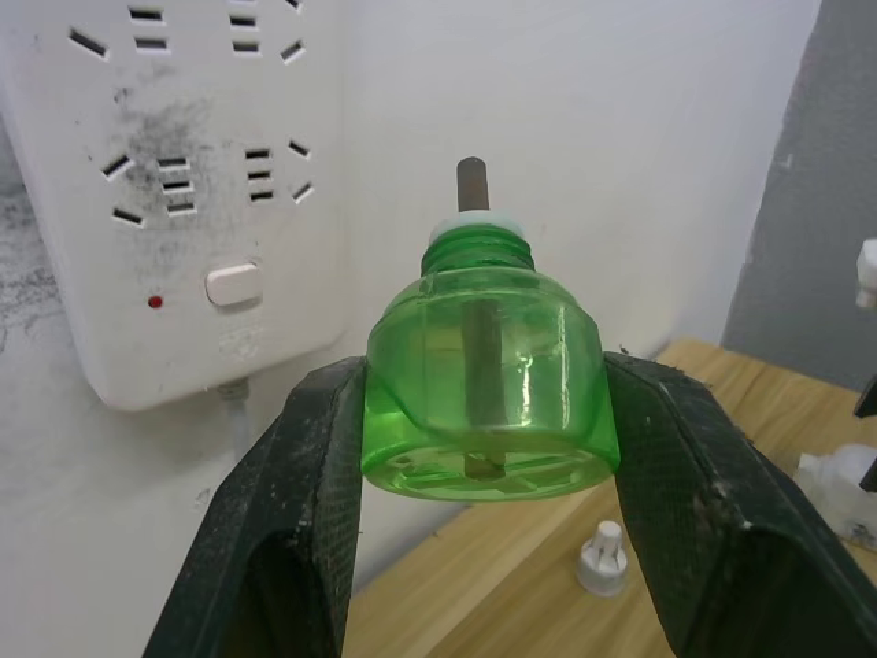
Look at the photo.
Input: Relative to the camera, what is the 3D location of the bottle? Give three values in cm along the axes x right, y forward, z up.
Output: (0.7, 8.1, -1.2)
